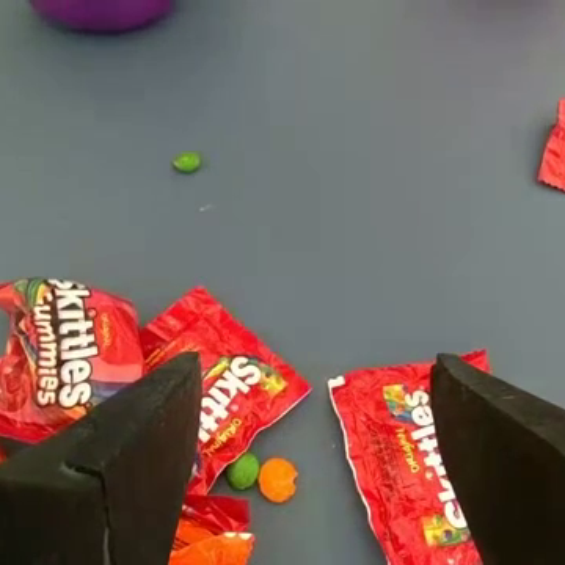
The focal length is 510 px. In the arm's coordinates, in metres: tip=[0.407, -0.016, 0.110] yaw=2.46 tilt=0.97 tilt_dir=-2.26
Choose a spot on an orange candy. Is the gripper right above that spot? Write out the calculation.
Orange candy: at (278, 473)
Spot straight below the gripper: (296, 491)
Gap right in the picture ≈ -0.007 m
Gap up in the picture ≈ 0.007 m
Picture right, in the arm's axes = (cos(yaw), sin(yaw)) = (cos(2.46), sin(2.46)) = (-0.777, 0.630)
Picture up, in the arm's axes = (-sin(yaw), cos(yaw)) = (-0.630, -0.777)
Move = gap right × picture right + gap up × picture up = -0.007 × (-0.777, 0.630) + 0.007 × (-0.630, -0.777) = (0.001, -0.010) m
New position = tip + move = (0.407, -0.016) + (0.001, -0.010) = (0.408, -0.026) m
Distance to move = √(0.001² + (-0.010)²) = 0.010 m
Lined up (within 0.02 m)? 0.010 < 0.02, so yes
